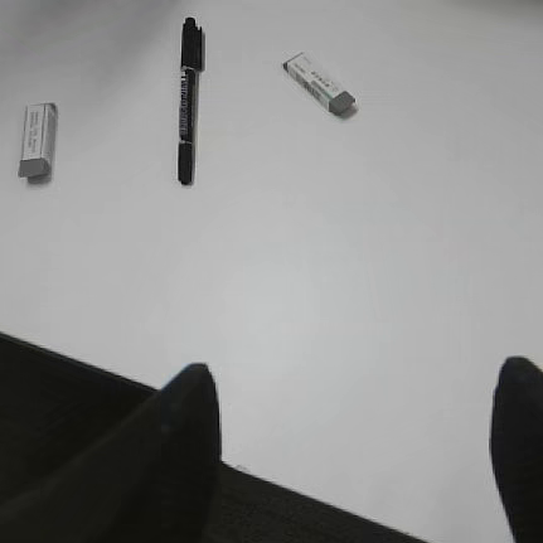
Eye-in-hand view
left or right of the jaws: the eraser @ 39,116
left
Shift needed to aim at the pen @ 193,34, excluding any forward motion?
left 11.0 centimeters, up 4.9 centimeters
